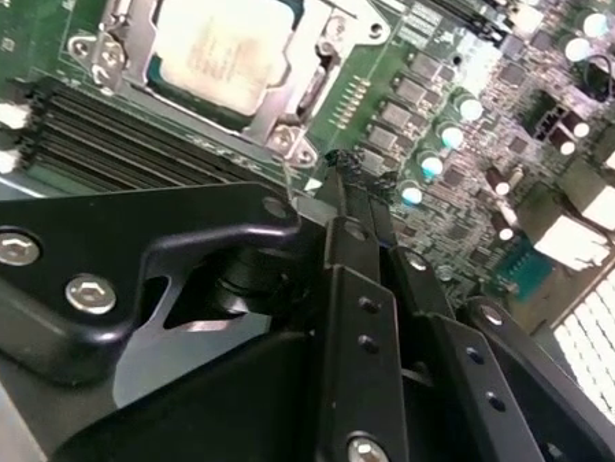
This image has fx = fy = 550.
How far is the point at [280, 411] from me, looking through this camera (cm)? Answer: 7.3
distance camera the point at [219, 113]
I need it in cm. Answer: 20.8
Please tell me whether the point at [317, 317] or the thin metal cover at pixel [328, 22] is farther from the camera. Answer: thin metal cover at pixel [328, 22]
Is the point at [467, 252] less than 50cm from the camera? Answer: Yes
camera to the point at [510, 427] longer than camera to the point at [407, 151]? Answer: No
Taking 8.4cm as the threshold, is the point at [233, 85] beyond it from the camera? Answer: Yes
The thin metal cover at pixel [328, 22] is how far from the point at [280, 411] (cm)? Answer: 15.1
